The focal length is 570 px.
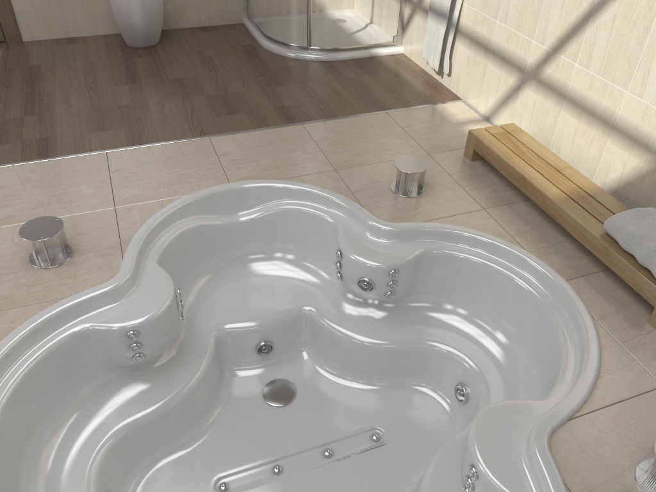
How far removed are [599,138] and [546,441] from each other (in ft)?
4.75

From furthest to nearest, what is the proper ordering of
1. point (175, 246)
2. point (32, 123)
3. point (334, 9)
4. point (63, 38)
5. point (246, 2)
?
point (246, 2)
point (63, 38)
point (334, 9)
point (32, 123)
point (175, 246)

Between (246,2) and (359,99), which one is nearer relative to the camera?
(359,99)

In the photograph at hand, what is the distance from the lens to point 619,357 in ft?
6.05

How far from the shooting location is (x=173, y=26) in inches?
163

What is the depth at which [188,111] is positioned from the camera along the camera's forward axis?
3.12 metres

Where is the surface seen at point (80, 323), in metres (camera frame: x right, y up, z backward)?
(-0.85, -0.27, -1.94)

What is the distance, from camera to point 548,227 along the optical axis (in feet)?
7.83

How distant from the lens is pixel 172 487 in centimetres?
211

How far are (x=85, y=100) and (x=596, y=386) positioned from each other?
289 centimetres

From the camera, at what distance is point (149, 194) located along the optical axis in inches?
97.6

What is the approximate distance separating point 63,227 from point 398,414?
152cm

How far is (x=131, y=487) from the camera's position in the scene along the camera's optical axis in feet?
6.88

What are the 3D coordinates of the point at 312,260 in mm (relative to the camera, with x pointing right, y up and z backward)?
(-71, -68, -2662)

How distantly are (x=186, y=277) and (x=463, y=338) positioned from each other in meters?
1.23

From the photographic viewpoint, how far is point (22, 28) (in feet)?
12.5

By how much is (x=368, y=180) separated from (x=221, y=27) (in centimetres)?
229

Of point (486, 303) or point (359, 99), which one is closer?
point (486, 303)

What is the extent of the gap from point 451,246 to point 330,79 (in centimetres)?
164

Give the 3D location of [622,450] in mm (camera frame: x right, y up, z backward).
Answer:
(818, -569, -1578)

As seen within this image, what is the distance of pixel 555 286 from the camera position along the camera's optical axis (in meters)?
2.09

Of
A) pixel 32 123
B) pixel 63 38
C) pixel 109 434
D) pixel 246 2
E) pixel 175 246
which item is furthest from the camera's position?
pixel 246 2

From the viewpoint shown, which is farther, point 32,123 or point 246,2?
point 246,2
